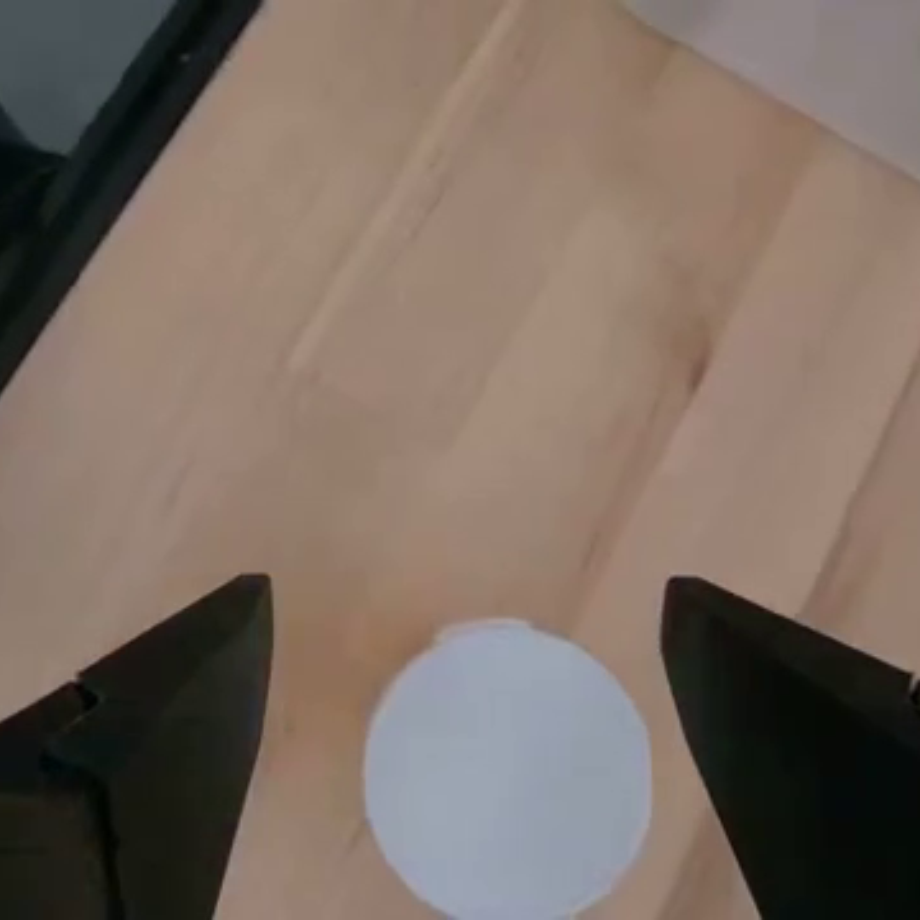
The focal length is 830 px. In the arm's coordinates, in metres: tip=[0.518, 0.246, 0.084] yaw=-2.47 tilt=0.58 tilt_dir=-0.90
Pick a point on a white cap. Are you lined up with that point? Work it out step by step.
White cap: at (509, 765)
Where the gripper would land: (468, 612)
Gap right in the picture ≈ 0.006 m
Gap up in the picture ≈ -0.023 m
Picture right, in the arm's axes = (cos(yaw), sin(yaw)) = (cos(-2.47), sin(-2.47)) = (-0.783, -0.622)
Picture up, in the arm's axes = (-sin(yaw), cos(yaw)) = (0.622, -0.783)
Move = gap right * picture right + gap up * picture up = 0.006 * (-0.783, -0.622) + (-0.023) * (0.622, -0.783) = (-0.019, 0.014) m
New position = tip + move = (0.518, 0.246) + (-0.019, 0.014) = (0.499, 0.260) m
Distance to move = sqrt((-0.019)^2 + 0.014^2) = 0.024 m
Lined up (within 0.02 m)? 0.024 >= 0.02, so no
